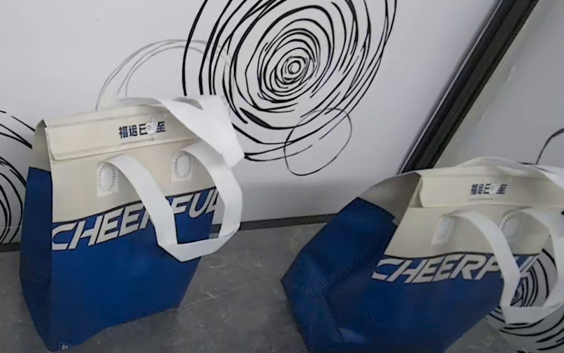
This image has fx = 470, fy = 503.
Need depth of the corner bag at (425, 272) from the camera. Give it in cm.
55.6 cm
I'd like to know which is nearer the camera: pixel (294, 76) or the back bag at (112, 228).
the back bag at (112, 228)
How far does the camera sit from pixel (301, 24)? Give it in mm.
683 mm
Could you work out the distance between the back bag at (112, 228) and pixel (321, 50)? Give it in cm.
42.1 cm
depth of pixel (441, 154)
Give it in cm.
94.5 cm
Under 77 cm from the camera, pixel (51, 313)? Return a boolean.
true
